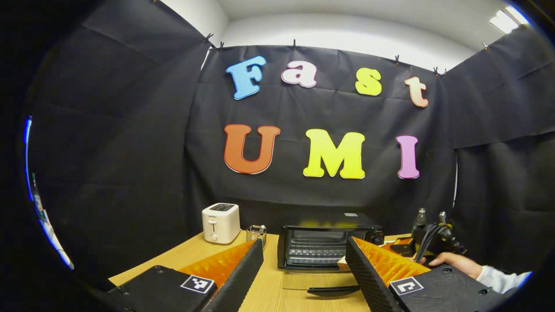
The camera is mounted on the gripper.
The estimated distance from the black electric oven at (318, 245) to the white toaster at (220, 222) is 38.1 cm.
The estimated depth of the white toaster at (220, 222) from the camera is 64.6 cm.
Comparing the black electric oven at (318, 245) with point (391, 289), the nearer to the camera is point (391, 289).
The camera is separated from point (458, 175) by 70.3 cm.
